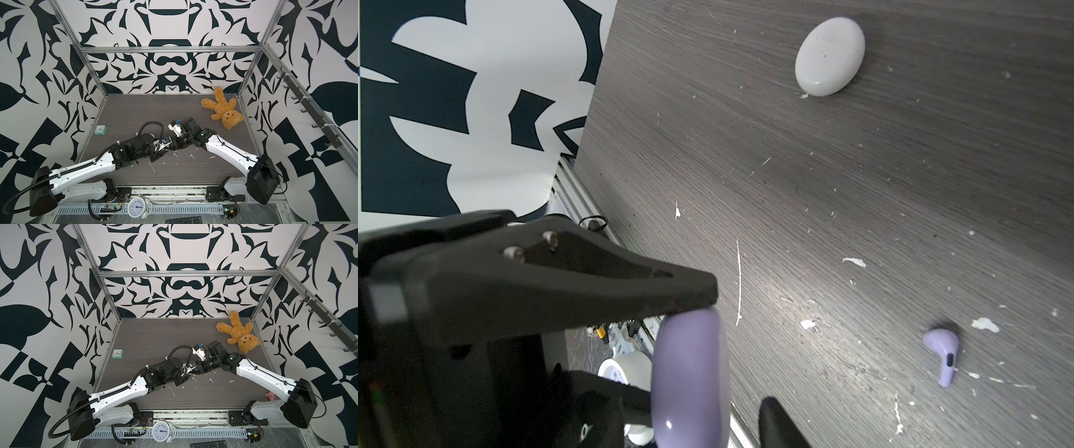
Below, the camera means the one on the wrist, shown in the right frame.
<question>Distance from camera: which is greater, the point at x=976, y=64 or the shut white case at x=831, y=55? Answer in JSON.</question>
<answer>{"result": "shut white case at x=831, y=55"}</answer>
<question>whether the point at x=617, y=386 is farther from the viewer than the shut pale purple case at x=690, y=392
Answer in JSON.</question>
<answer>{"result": true}</answer>
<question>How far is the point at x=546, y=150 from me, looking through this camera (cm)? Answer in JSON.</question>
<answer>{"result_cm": 60.0}</answer>
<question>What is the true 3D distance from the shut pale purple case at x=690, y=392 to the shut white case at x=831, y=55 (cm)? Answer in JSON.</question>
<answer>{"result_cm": 23.7}</answer>
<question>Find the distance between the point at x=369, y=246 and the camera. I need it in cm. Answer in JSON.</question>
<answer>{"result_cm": 7.1}</answer>
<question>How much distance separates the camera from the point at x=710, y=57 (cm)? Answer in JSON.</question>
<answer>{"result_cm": 34.3}</answer>
